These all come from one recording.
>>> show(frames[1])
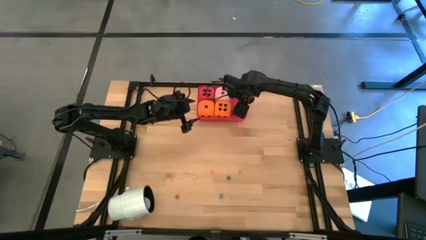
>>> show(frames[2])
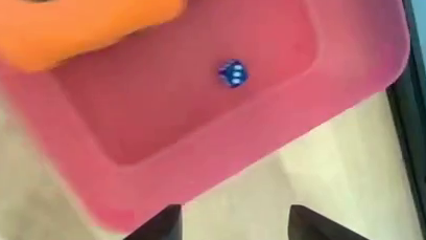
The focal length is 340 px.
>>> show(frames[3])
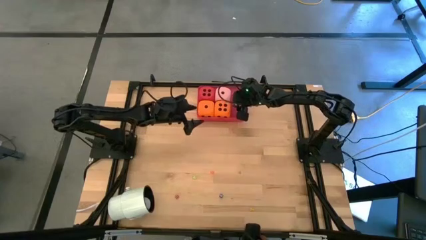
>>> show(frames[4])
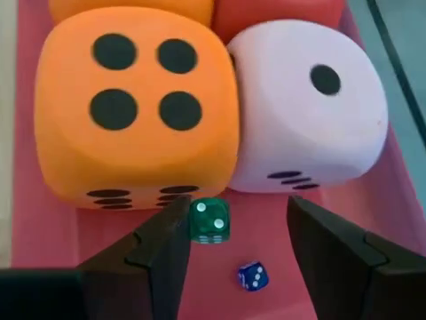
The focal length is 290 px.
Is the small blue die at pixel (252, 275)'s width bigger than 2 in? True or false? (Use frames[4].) False.
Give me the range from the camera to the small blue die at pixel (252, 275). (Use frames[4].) The small blue die at pixel (252, 275) has a depth from the camera of 6.8 in.
